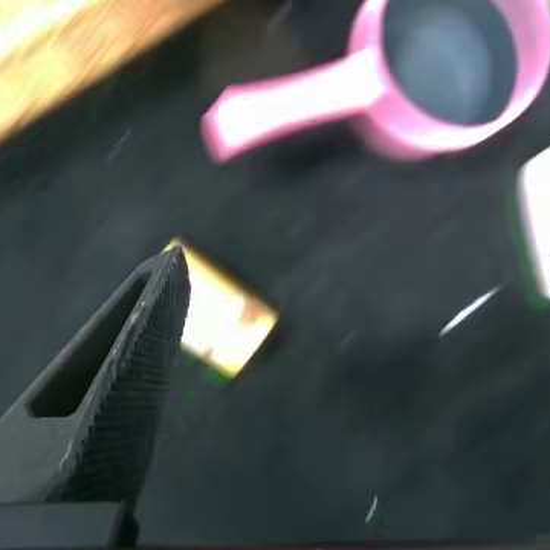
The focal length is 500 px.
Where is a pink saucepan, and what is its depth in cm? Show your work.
Pixel: (437, 77)
Edges: (258, 81), (544, 78)
Apparent span = √((544 - 258)² + (81 - 78)²) = 286 px
Real span ≈ 14.3 cm
Depth = focal length × real span / apparent span = 500 × 14.3 / 286 = 25.0 cm
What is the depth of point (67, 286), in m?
0.257
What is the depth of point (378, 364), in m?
0.278
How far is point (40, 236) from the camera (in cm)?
25.4
